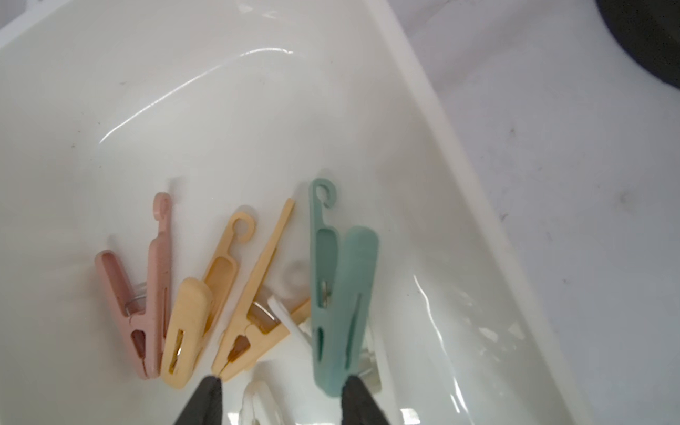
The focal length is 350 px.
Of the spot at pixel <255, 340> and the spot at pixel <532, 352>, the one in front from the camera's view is the spot at pixel <532, 352>.
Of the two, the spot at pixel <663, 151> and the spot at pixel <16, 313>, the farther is the spot at pixel <663, 151>.
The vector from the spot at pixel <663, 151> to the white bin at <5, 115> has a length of 258 mm.
